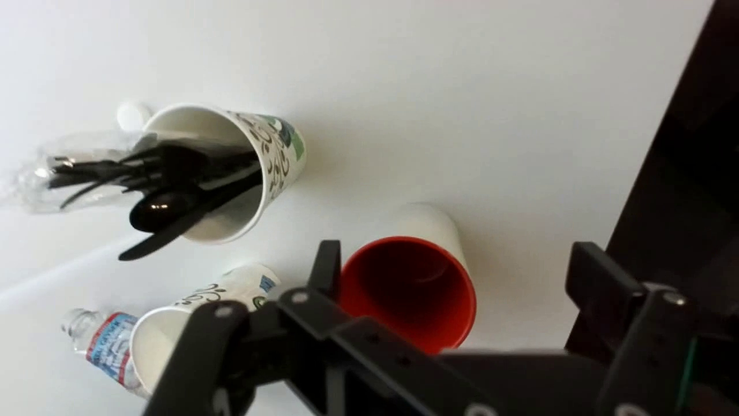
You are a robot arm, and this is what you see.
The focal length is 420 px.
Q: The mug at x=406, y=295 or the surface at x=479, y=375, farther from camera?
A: It's the mug at x=406, y=295.
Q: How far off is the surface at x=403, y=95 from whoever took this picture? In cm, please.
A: It's 33.1 centimeters away.
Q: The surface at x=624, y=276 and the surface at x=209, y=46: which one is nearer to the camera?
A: The surface at x=624, y=276, it seems.
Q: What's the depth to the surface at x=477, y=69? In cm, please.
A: Roughly 31.6 centimeters from the viewpoint.
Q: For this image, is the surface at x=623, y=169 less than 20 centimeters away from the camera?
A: no
